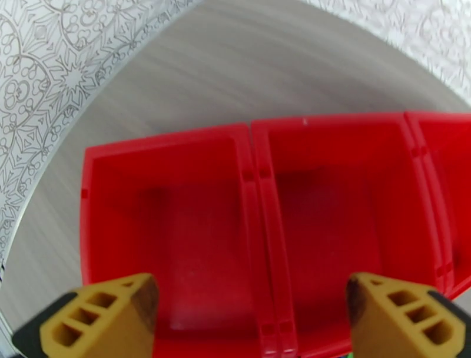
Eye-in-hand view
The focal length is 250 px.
Robot, is the red tray at pixel <252, 245> under 2 centimeters from your finger tips?
Answer:
No.
